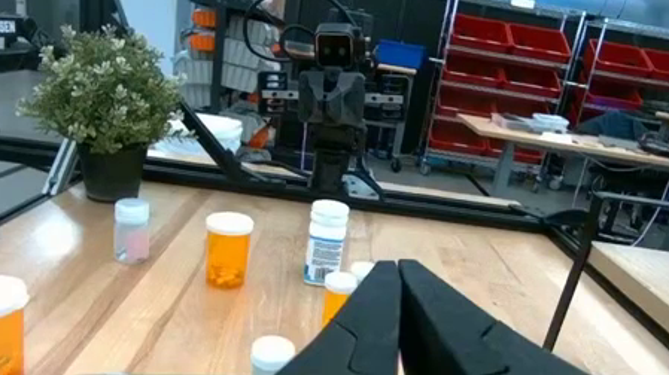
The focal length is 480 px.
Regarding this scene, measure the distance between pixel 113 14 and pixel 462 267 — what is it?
583 mm

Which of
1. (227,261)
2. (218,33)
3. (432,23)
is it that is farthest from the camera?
(432,23)

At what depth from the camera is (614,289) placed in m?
0.581

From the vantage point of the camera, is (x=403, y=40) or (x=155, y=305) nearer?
(x=155, y=305)

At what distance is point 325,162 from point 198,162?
213 millimetres

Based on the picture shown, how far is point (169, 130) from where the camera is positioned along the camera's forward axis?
0.615 metres

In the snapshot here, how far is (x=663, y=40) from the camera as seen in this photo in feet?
14.557

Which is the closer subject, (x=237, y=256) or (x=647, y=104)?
(x=237, y=256)

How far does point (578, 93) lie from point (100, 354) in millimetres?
4746

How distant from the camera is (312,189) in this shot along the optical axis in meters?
0.760

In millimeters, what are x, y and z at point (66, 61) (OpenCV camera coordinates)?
(-302, -142, 552)

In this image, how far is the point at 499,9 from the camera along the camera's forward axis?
432.8 centimetres

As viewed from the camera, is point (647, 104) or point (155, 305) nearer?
point (155, 305)

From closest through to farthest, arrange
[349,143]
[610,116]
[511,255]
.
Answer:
[511,255] → [349,143] → [610,116]

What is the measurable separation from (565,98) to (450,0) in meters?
1.378

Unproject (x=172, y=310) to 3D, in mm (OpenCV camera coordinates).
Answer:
(-143, 108, 426)

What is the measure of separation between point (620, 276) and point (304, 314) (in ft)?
0.890

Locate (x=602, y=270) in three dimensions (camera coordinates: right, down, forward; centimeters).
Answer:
(16.5, 5.1, 29.0)

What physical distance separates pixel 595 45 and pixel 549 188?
4.456ft

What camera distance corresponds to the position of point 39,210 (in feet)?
1.926

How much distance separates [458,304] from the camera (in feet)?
0.262

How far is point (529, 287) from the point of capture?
0.574m

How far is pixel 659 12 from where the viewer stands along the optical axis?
4.505m
